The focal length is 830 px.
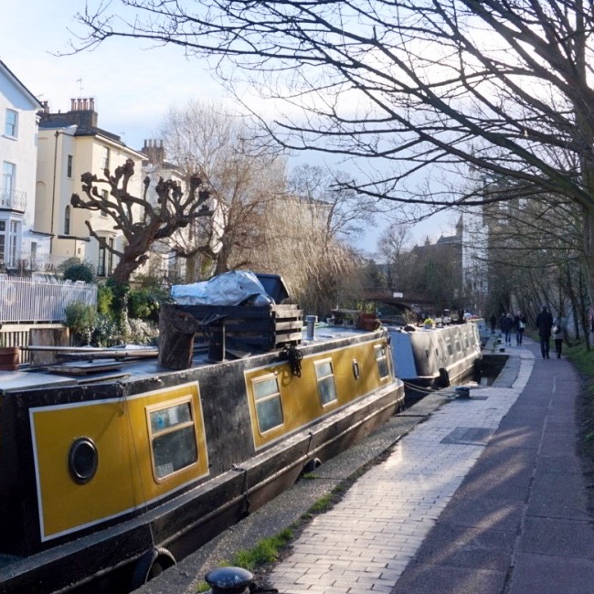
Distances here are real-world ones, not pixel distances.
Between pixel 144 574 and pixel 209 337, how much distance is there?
2.64m

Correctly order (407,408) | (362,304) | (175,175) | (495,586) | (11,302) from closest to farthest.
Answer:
1. (495,586)
2. (407,408)
3. (11,302)
4. (362,304)
5. (175,175)

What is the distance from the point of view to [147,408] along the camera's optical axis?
6500 mm

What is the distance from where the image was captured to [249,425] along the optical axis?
8.22 meters

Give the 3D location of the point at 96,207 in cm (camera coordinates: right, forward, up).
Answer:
(-615, 2549, 274)

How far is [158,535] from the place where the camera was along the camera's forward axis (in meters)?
6.25

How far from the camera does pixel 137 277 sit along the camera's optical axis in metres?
28.0

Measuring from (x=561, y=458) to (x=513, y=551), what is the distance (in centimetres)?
399

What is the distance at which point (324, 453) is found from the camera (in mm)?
10031

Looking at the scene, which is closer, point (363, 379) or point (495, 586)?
point (495, 586)

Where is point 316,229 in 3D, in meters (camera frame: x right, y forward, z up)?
(0.73, 30.38, 2.48)

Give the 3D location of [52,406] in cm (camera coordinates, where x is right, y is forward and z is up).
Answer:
(-162, 558, -72)

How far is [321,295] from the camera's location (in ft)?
100

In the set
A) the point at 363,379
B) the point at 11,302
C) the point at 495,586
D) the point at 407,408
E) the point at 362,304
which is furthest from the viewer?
the point at 362,304

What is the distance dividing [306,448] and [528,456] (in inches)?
109

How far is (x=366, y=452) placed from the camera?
10307 mm

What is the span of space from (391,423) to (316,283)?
55.7 feet

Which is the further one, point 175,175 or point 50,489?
point 175,175

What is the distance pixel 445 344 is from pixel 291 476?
13.6 meters

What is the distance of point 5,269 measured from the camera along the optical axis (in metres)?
24.5

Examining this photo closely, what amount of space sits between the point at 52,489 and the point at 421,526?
2991 millimetres

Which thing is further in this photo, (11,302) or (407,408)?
(11,302)

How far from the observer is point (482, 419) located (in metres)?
13.1
